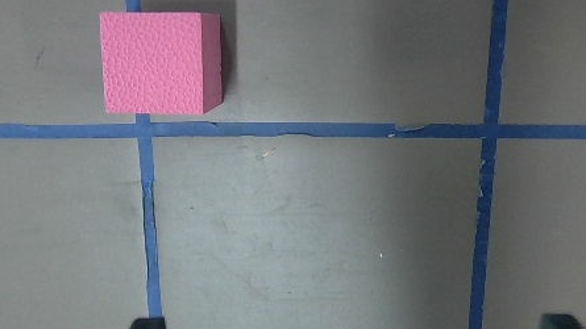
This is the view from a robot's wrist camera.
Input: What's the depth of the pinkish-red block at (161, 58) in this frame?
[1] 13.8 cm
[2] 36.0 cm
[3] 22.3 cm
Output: 2
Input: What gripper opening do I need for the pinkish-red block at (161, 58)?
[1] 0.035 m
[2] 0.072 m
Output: 2
